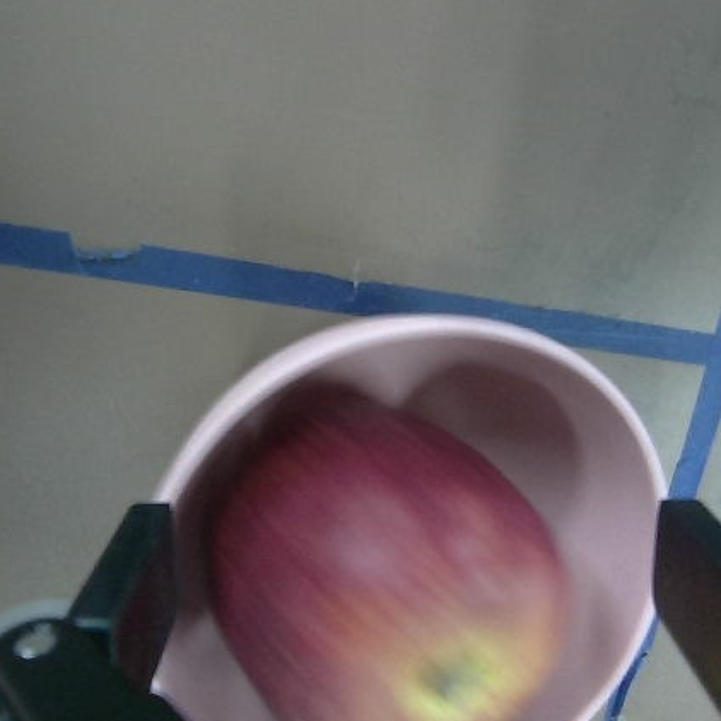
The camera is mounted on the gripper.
If you compare the red apple at (392, 585) and the small pink bowl at (498, 383), the one nearest the gripper jaws is the red apple.
